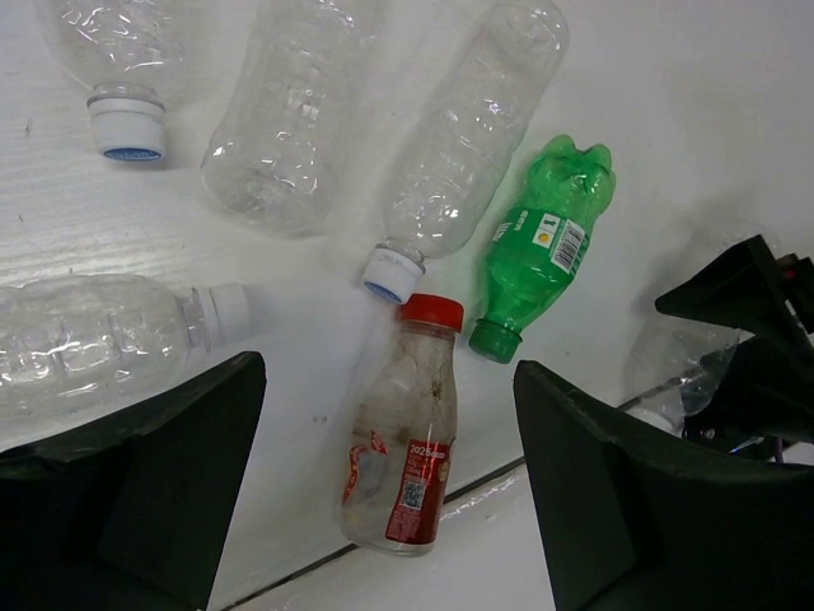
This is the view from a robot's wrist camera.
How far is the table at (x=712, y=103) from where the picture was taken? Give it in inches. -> approx. 18.6 inches
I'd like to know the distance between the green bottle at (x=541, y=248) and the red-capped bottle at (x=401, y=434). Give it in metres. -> approx. 0.141 metres
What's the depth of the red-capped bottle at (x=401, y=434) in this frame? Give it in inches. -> approx. 11.3 inches
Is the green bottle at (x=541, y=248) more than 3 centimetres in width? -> yep
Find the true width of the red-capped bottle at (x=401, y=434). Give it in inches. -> approx. 2.3 inches
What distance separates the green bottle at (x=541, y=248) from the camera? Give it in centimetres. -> approx. 30.9 centimetres
